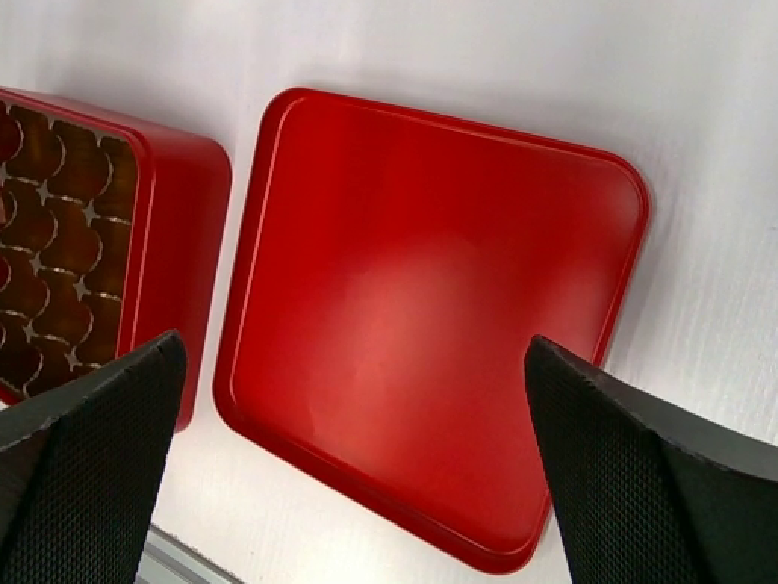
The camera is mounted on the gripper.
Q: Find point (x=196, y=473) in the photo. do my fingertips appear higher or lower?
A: The fingertips are higher in the photo.
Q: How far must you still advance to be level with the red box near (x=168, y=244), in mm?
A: 120 mm more.
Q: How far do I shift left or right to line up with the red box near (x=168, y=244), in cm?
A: 9.5 cm left.
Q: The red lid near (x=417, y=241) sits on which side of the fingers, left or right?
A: The red lid near (x=417, y=241)? right.
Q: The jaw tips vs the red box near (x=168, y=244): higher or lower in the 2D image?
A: The jaw tips are lower in the 2D image.
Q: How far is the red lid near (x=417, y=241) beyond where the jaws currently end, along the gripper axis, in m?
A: 0.103 m from the fingertips.
